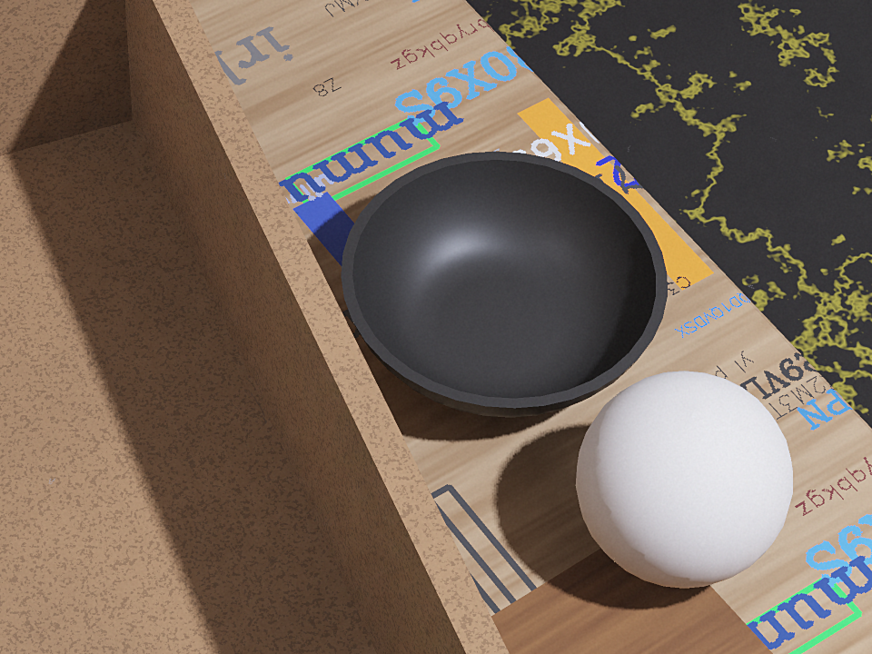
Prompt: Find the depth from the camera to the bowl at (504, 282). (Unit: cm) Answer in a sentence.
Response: The range from the camera to the bowl at (504, 282) is 73.3 cm.

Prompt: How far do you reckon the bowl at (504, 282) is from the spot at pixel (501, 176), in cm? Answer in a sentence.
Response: The Euclidean distance from the bowl at (504, 282) to the spot at pixel (501, 176) measures 2.9 cm.

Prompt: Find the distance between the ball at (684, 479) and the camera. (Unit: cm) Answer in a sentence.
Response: From the lens, the ball at (684, 479) is about 64.3 cm away.

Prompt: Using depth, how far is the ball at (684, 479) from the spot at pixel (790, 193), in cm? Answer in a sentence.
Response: The spot at pixel (790, 193) lies at a distance from the ball at (684, 479) of about 125.5 cm.

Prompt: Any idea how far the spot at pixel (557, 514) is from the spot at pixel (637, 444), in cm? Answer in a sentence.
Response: A straight line from the spot at pixel (557, 514) to the spot at pixel (637, 444) would be 5.2 cm long.

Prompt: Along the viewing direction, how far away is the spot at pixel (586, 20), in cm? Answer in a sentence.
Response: The spot at pixel (586, 20) is at a depth of 196.8 cm.

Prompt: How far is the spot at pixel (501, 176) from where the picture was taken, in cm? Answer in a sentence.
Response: The distance from the camera to the spot at pixel (501, 176) is 73.4 cm.

